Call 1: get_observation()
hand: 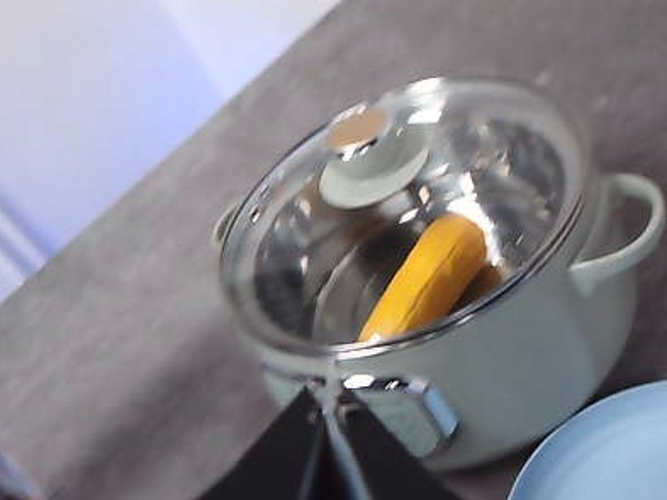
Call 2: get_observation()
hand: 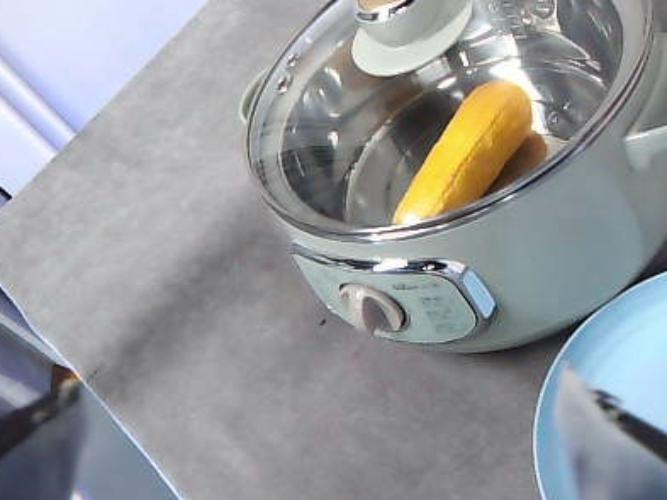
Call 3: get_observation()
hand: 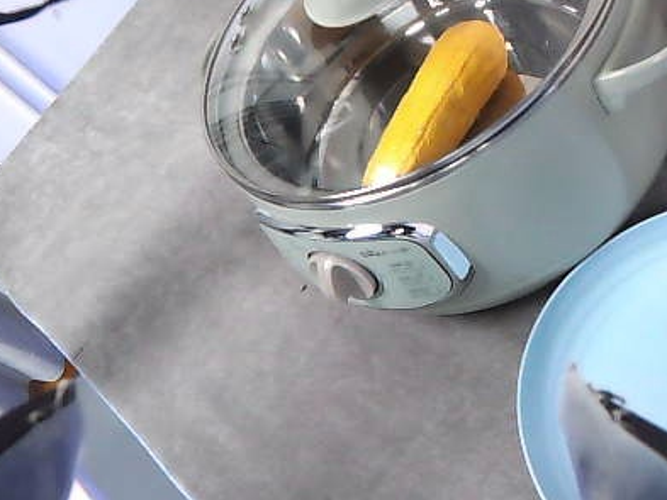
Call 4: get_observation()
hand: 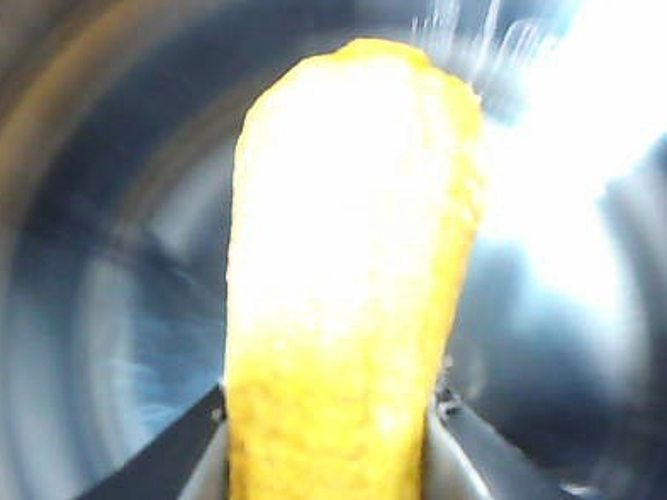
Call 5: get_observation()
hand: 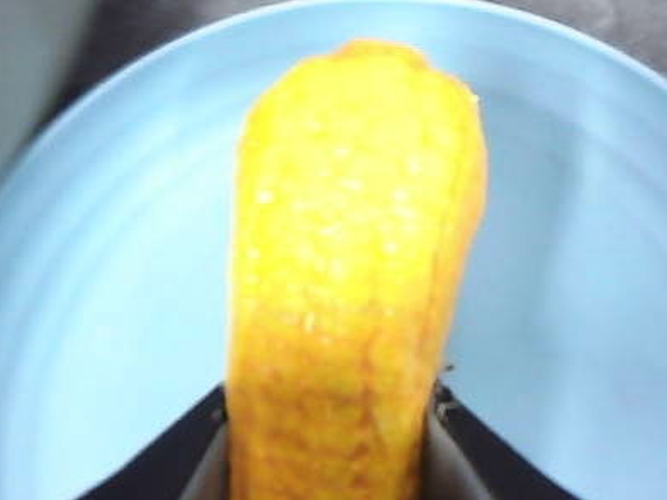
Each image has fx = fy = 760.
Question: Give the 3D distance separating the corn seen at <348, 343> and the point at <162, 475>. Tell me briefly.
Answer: 29 mm or so.

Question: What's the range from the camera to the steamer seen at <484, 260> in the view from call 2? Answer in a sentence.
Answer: It's 383 mm away.

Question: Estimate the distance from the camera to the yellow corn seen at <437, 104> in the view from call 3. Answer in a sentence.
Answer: The yellow corn seen at <437, 104> in the view from call 3 sits about 427 mm away.

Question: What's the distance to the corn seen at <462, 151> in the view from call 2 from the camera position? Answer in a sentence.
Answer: That's 456 mm.

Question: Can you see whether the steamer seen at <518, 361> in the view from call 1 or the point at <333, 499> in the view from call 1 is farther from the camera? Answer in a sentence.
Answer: It would be the steamer seen at <518, 361> in the view from call 1.

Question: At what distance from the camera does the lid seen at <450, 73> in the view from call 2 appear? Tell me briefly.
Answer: Roughly 524 mm from the viewpoint.

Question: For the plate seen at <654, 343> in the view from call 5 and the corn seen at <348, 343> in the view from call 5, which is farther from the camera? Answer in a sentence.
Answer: The farther one is the plate.

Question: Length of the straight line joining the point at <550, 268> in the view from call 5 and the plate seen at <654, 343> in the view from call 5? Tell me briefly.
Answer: Just about 27 mm.

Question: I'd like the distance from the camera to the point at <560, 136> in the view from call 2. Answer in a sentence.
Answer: It's roughly 484 mm from the lens.

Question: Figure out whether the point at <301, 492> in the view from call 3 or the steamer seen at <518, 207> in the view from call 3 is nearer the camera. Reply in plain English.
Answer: Going with the steamer seen at <518, 207> in the view from call 3.

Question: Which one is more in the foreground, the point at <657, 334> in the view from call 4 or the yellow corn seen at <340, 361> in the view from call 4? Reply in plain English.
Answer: The yellow corn seen at <340, 361> in the view from call 4, it seems.

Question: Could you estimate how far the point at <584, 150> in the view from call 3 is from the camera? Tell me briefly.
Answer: About 356 mm.

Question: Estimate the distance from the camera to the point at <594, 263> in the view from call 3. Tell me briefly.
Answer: Roughly 399 mm from the viewpoint.

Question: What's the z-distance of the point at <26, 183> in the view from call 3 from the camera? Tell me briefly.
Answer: Roughly 789 mm from the viewpoint.

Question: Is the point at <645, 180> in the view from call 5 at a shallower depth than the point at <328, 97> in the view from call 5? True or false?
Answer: false

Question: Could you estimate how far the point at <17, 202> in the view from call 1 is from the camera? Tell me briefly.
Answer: Roughly 1563 mm from the viewpoint.

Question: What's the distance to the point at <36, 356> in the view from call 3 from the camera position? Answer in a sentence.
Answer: I'd estimate 1753 mm.

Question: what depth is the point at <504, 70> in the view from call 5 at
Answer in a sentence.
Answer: The camera is 178 mm from the point at <504, 70> in the view from call 5.

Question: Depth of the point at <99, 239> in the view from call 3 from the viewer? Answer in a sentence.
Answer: It's roughly 673 mm from the lens.

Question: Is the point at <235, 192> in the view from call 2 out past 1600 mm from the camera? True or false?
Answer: false

